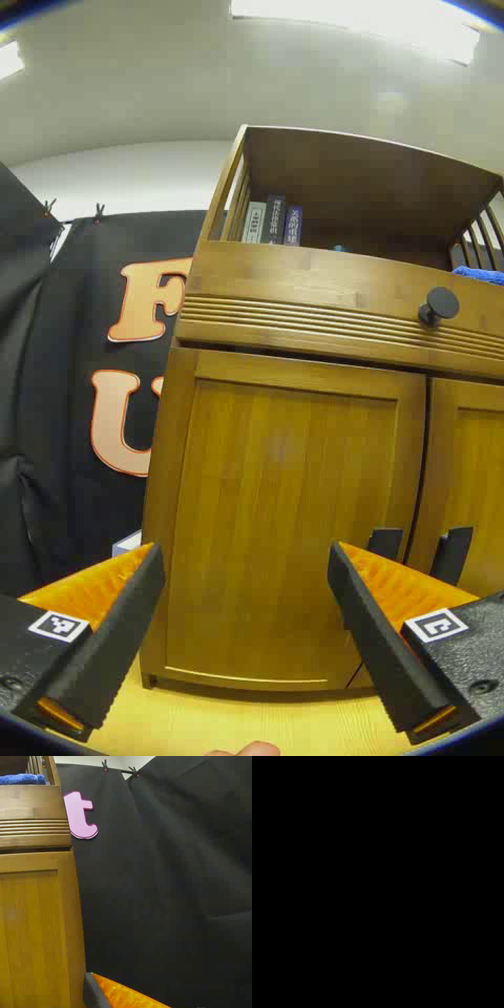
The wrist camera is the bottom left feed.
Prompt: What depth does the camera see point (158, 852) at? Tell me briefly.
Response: Roughly 42.8 in.

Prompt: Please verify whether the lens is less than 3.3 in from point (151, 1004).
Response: No.

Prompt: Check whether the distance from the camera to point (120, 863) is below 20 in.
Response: No.

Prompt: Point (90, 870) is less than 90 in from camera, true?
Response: Yes.

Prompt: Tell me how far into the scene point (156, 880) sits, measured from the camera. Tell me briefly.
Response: 42.6 in from the camera.

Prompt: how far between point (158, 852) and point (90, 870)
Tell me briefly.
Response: Around 14.7 in, point to point.

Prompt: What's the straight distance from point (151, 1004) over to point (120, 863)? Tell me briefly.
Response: Around 37.5 in, point to point.

